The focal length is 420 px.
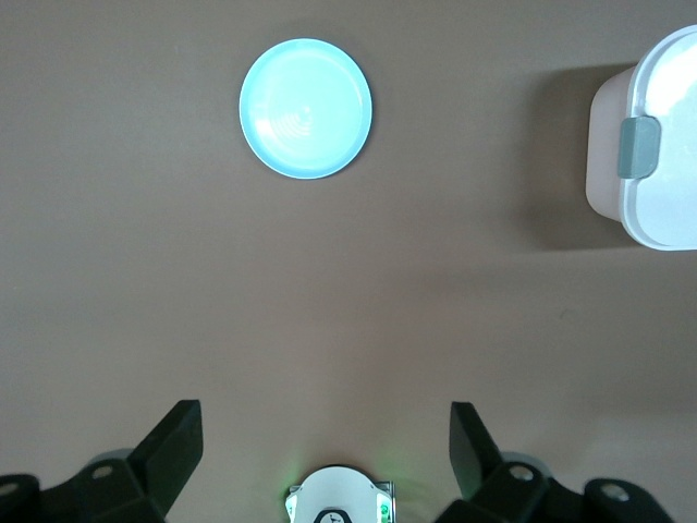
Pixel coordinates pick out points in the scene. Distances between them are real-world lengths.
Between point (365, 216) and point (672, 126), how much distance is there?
1.250 feet

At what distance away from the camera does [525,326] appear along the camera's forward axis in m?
0.67

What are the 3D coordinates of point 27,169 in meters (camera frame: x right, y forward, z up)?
(-0.488, 0.630, 0.146)

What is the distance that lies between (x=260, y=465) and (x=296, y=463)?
0.212 ft

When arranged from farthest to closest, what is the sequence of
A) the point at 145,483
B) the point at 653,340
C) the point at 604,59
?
the point at 653,340
the point at 604,59
the point at 145,483

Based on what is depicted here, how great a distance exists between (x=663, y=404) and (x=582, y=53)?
575 mm

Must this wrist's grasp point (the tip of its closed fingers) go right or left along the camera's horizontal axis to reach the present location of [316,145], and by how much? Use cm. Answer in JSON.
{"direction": "left", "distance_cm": 4.1}

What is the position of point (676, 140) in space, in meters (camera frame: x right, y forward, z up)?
(0.352, 0.453, 0.137)

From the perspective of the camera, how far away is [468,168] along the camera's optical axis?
614 mm

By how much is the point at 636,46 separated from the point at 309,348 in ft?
2.10

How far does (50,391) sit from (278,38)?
0.69m

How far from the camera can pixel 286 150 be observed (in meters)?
0.61

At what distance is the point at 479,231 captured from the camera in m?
0.64

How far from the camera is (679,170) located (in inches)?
18.13

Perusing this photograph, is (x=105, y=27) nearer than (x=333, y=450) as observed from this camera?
Yes

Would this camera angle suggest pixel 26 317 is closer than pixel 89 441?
Yes

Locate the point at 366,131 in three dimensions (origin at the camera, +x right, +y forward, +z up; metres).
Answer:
(0.020, 0.593, 0.189)

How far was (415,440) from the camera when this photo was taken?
72.7cm

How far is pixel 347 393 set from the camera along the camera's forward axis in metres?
0.71

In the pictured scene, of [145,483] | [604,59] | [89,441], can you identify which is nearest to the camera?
[145,483]

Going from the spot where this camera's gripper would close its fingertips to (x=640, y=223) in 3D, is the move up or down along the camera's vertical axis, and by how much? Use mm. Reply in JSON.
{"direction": "up", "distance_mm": 110}

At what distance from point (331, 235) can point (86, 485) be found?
0.55m

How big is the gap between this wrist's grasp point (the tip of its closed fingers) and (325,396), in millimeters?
569

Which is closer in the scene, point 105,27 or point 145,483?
point 145,483

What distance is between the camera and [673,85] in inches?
17.31

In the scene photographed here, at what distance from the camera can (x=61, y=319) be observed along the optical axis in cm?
68.8

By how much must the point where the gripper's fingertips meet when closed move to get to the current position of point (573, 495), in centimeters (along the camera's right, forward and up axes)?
(6.6, -6.0, 0.5)
